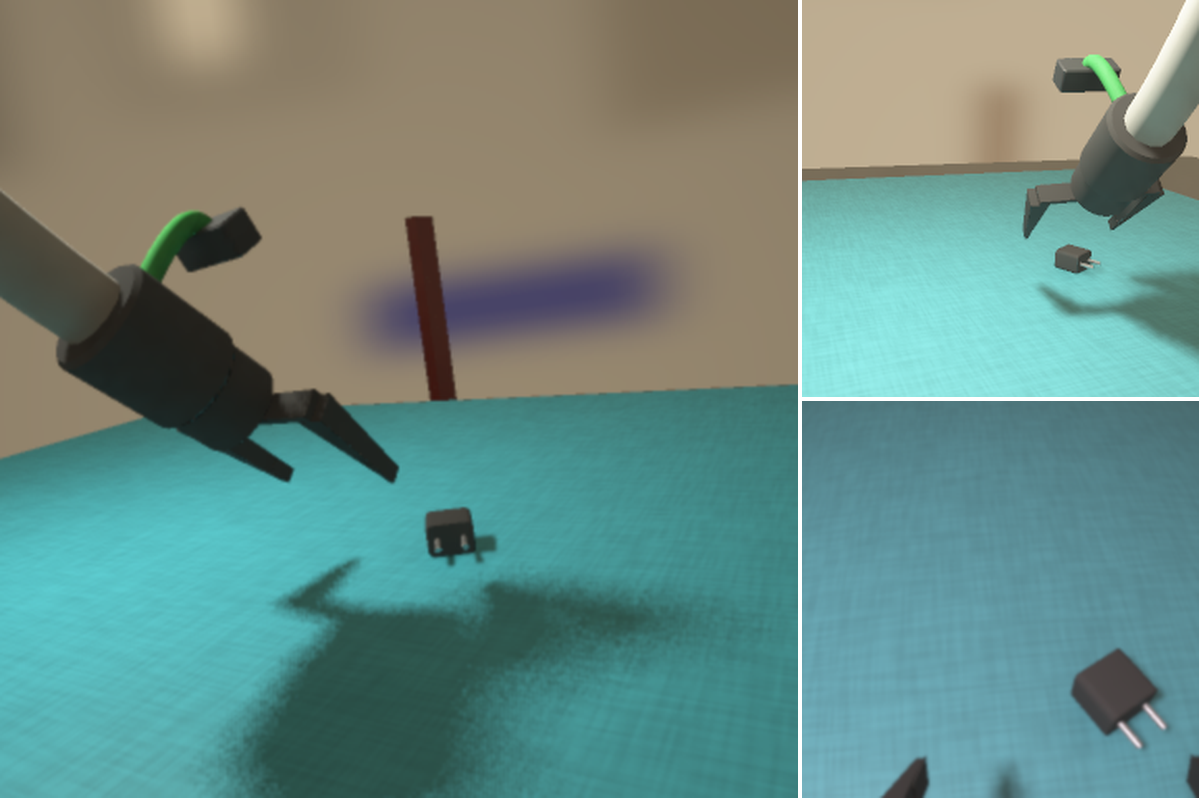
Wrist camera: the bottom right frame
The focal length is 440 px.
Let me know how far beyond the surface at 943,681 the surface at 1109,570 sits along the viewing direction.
About 5.7 cm
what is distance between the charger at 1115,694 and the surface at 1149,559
About 13.9 cm
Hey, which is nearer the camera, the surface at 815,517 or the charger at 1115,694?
The charger at 1115,694
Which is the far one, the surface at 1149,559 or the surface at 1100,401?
The surface at 1100,401
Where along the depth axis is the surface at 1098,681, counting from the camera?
About 22.8 cm
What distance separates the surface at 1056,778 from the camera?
About 21.8 cm
